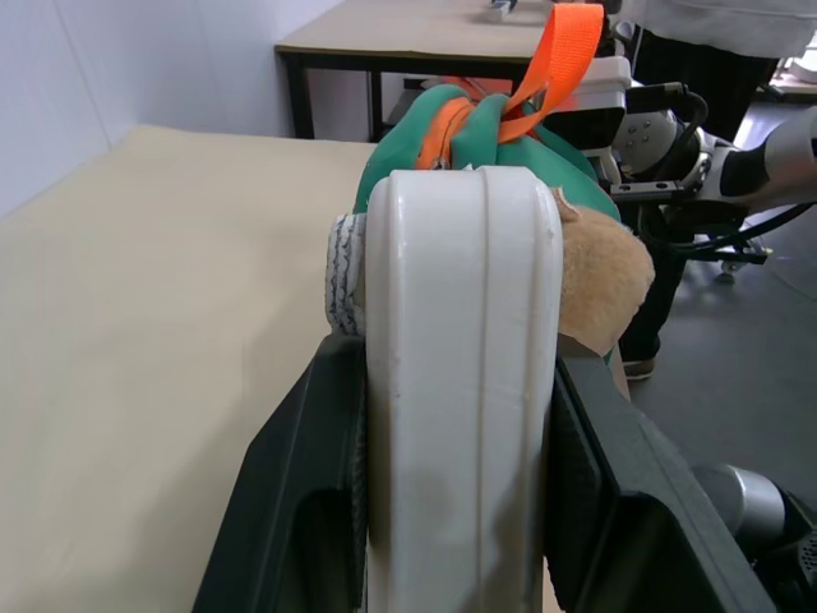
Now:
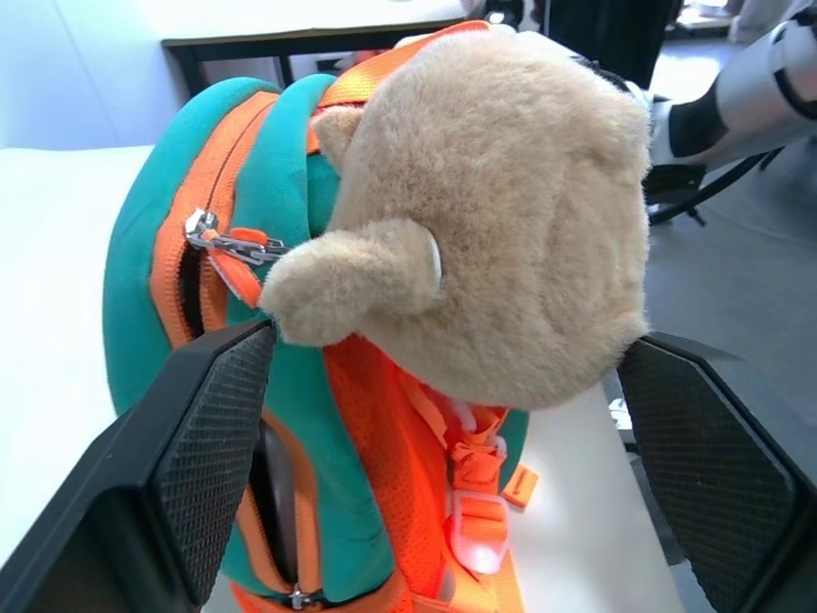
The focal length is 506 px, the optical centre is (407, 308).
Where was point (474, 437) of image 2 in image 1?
hidden
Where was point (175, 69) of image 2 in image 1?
[282, 72]
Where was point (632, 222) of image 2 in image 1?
moved
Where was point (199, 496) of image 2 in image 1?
on the gripper
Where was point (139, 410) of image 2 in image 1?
on the gripper
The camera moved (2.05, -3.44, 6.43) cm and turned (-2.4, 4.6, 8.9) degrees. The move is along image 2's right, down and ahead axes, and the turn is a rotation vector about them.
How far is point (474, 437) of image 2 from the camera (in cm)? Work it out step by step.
In image 1: hidden, so can't triangulate
Depth by eye: about 22.6 cm
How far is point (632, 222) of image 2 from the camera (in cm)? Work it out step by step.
In image 1: it moved, so can't triangulate
Depth by eye: about 9.7 cm
